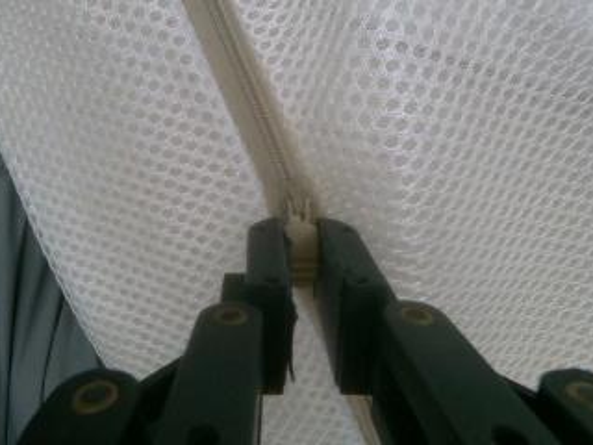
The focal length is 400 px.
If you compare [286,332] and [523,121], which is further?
[523,121]

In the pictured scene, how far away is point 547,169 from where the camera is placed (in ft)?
0.440

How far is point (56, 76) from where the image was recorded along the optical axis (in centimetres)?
9.5

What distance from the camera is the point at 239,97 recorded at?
0.306ft

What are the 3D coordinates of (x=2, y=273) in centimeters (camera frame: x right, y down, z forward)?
(-15.7, 2.7, 20.0)

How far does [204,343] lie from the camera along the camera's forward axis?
0.060 metres

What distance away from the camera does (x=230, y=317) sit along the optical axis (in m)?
0.066

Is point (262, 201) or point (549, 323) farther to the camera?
point (549, 323)

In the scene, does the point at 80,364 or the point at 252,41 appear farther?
the point at 80,364

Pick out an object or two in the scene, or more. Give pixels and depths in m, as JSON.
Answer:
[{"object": "zipper", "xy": [249, 84], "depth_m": 0.093}]

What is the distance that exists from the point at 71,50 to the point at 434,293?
125mm

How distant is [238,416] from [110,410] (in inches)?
0.69

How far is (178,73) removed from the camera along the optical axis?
0.091 meters

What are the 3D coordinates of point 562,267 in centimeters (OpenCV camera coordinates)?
(8.7, 1.5, 14.0)

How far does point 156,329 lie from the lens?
10.6 cm

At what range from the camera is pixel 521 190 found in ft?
0.438

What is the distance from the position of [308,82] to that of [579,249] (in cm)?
10.4

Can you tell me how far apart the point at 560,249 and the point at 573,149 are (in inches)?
1.27
